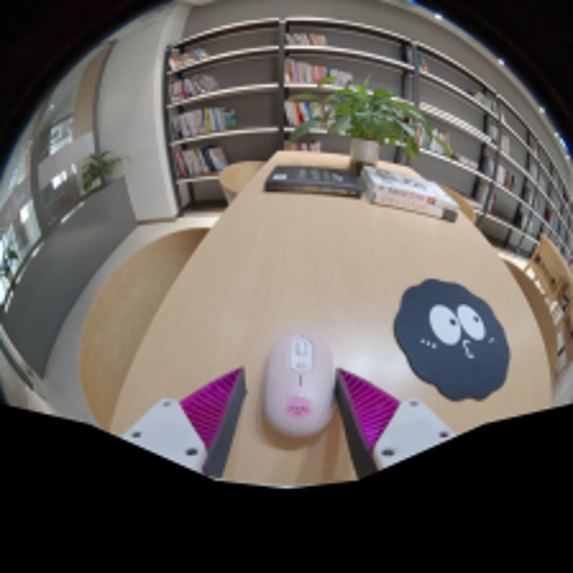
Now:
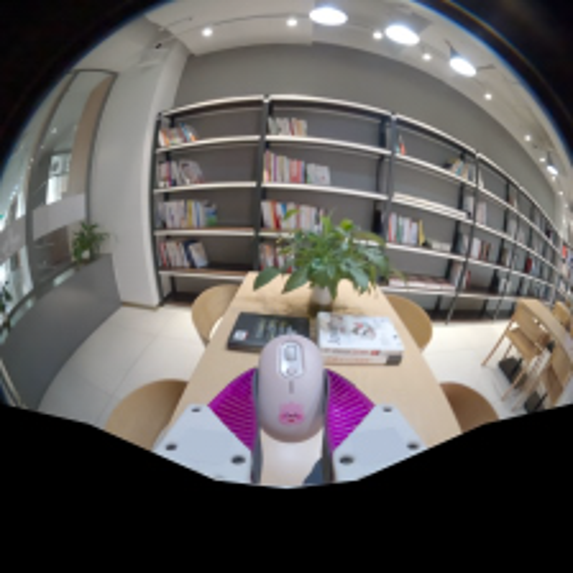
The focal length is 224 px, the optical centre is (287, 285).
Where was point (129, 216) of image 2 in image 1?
[142, 134]
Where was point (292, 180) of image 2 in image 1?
[315, 81]
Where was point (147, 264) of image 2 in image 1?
[163, 177]
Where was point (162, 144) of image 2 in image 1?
[173, 67]
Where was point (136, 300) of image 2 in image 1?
[154, 215]
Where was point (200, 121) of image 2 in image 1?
[213, 44]
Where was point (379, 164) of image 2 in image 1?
[403, 79]
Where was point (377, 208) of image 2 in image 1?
hidden
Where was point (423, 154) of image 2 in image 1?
[445, 79]
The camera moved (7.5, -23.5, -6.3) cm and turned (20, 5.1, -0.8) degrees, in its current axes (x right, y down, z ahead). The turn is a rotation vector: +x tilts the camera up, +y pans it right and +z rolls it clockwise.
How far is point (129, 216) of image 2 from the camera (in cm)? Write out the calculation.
Match in image 1: (142, 134)
Lens distortion: too large to triangulate
Depth ≈ 177.2 cm
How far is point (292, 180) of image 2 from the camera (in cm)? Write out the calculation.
Match in image 1: (315, 81)
Lens distortion: too large to triangulate
Depth ≈ 183.4 cm
